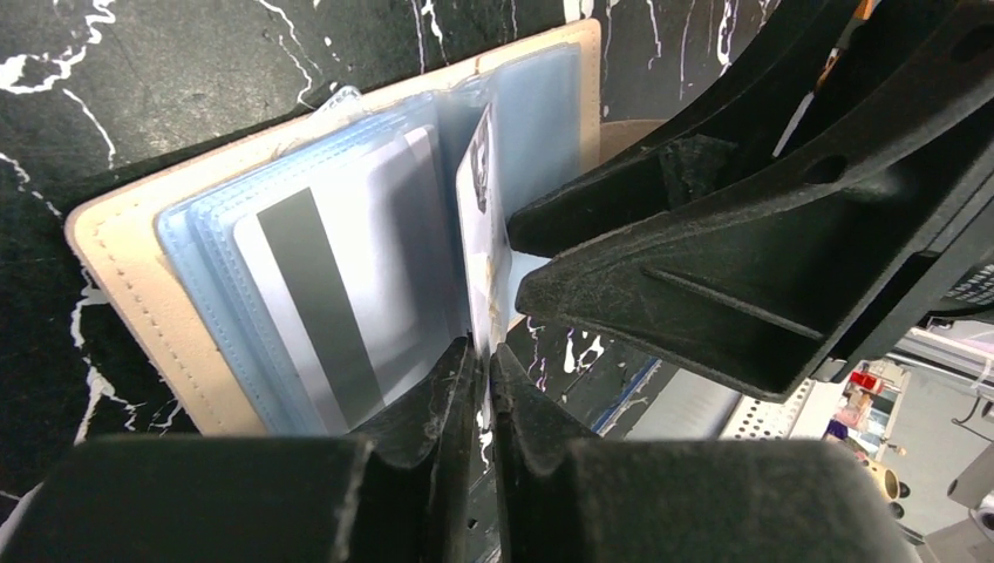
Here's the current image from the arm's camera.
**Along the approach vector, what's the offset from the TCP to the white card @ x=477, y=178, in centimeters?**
2.5 centimeters.

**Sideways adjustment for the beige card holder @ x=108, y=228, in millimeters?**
61 millimeters left.

